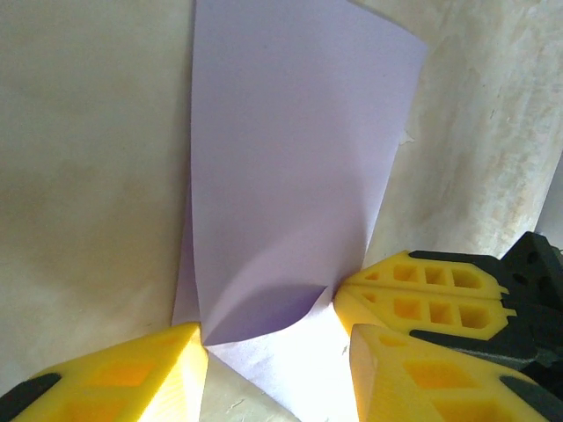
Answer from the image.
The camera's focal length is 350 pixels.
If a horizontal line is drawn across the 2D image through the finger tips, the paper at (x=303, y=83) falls above it.
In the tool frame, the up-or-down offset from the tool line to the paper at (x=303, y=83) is 6.1 cm up.
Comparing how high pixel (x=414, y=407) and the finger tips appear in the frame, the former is lower.
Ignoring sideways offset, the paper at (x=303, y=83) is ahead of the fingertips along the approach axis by 4.3 cm.
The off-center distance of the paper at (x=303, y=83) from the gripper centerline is 0.7 cm to the right.
